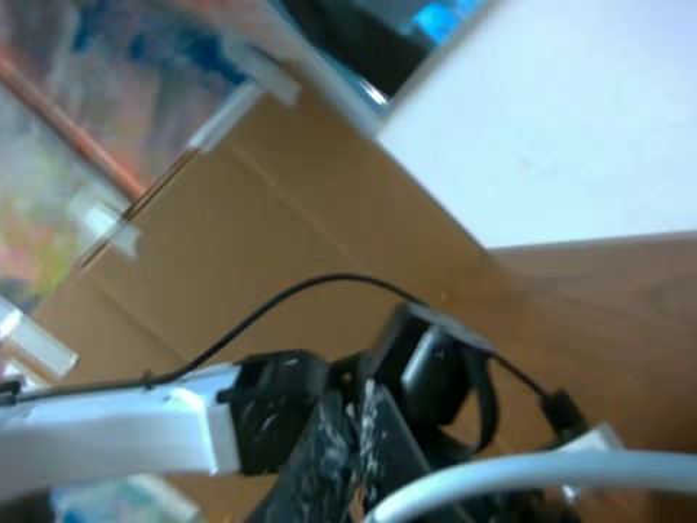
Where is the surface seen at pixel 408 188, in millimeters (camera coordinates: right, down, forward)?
(132, -161, 1036)

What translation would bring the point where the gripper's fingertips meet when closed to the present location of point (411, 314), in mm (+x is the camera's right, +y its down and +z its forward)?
(40, -2, 198)

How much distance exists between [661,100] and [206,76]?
32.17 inches

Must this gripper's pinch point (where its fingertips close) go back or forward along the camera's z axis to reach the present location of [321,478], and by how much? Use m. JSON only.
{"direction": "back", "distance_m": 0.034}

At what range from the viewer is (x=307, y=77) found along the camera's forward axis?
1006mm

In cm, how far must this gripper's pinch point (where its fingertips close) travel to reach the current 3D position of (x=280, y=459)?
20.8

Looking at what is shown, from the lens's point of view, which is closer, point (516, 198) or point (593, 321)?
point (593, 321)

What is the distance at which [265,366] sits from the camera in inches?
12.50

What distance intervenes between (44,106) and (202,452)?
2.980ft

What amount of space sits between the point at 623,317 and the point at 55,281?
96.4cm

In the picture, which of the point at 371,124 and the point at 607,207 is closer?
the point at 607,207

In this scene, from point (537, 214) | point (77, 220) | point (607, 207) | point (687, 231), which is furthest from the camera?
point (77, 220)

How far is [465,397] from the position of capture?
0.973ft

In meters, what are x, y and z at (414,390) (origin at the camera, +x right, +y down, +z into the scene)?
(0.041, 0.079, 0.292)

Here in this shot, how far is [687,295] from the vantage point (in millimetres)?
496

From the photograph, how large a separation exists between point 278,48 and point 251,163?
0.26 metres

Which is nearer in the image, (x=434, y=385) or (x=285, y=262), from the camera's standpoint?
(x=434, y=385)

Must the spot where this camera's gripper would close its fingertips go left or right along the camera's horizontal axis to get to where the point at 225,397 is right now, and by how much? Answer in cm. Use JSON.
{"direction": "left", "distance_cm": 7.2}

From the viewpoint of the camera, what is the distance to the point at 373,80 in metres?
0.94

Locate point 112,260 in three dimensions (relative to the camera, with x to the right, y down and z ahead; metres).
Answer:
(-0.468, -0.002, 0.926)

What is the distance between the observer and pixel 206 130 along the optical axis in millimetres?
965

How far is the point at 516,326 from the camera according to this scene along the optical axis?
71.8 centimetres

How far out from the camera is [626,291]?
57.8cm

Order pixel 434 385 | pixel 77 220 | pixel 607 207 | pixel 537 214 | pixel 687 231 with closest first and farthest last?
1. pixel 434 385
2. pixel 687 231
3. pixel 607 207
4. pixel 537 214
5. pixel 77 220

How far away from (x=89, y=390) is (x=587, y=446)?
0.30m

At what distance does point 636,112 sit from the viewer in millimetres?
496

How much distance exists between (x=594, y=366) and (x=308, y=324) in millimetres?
587
